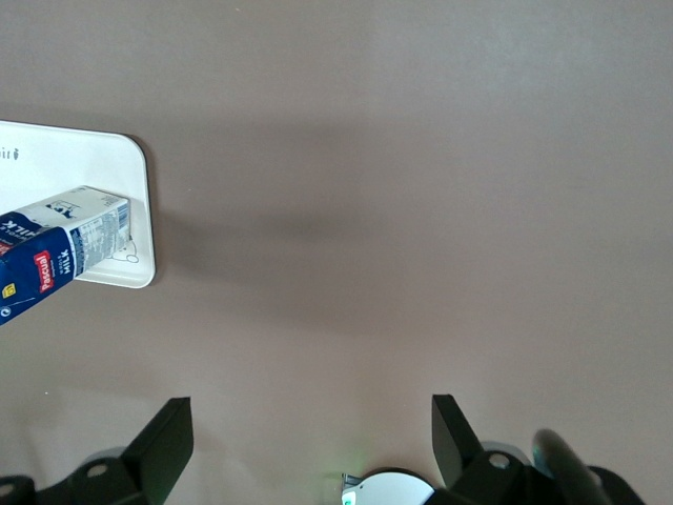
How far would my fingertips travel in a straight line to get to the small box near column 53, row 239?
(A) 284 millimetres
(B) 408 millimetres
(C) 198 millimetres
(D) 138 millimetres
B
